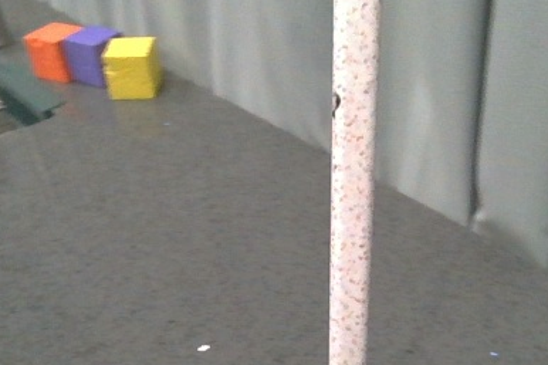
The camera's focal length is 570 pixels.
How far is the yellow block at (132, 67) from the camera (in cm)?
73.8
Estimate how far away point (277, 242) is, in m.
0.547
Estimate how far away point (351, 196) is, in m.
0.081
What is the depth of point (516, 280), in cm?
49.7
